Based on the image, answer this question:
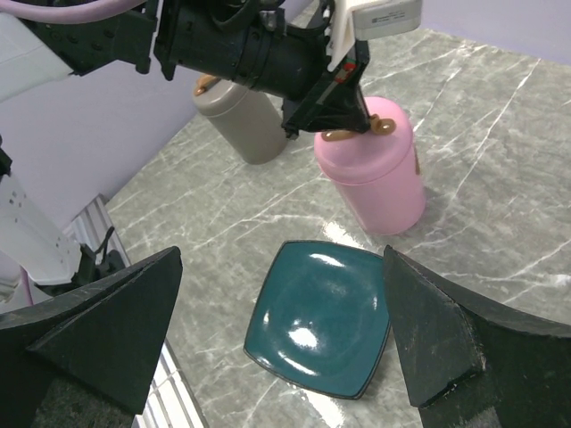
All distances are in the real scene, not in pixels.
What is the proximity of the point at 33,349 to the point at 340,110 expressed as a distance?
305 mm

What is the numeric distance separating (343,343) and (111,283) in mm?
372

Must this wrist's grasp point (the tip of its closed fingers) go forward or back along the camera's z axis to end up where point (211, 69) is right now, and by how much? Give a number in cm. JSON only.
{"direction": "forward", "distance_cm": 11.4}

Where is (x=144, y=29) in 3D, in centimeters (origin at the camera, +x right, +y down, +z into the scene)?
(-9.3, -11.6, 22.1)

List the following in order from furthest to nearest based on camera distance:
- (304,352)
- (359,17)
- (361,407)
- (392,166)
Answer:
1. (304,352)
2. (361,407)
3. (392,166)
4. (359,17)

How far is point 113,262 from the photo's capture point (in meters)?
0.67

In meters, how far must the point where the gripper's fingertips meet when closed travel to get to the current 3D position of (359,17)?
0.16

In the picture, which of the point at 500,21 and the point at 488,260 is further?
the point at 500,21

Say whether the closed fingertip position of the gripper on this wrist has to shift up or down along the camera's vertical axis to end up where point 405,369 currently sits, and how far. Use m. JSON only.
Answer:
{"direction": "down", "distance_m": 0.035}

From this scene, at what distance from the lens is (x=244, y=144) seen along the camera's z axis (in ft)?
2.02

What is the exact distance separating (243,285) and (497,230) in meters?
0.36

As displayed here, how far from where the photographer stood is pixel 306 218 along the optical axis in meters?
0.56

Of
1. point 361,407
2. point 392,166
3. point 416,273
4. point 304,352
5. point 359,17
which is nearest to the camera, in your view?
point 416,273

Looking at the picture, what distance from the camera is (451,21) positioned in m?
0.59

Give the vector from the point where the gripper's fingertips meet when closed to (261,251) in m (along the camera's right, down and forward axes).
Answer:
(-0.043, 0.044, 0.413)

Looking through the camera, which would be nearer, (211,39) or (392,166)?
(211,39)

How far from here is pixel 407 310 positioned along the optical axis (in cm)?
11.6

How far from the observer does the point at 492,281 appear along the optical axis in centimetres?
40.5

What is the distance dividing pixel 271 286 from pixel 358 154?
236 mm

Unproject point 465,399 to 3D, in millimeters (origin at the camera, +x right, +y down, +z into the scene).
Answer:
(38, 41, 77)

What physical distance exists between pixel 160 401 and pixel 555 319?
1.708 feet

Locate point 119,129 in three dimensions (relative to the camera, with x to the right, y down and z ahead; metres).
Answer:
(-0.386, -0.184, 0.778)

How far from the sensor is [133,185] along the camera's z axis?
800mm

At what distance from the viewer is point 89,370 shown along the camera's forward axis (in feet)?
0.28

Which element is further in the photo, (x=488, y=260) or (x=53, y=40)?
(x=488, y=260)

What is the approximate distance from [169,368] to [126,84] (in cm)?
57.1

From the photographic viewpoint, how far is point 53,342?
0.07 metres
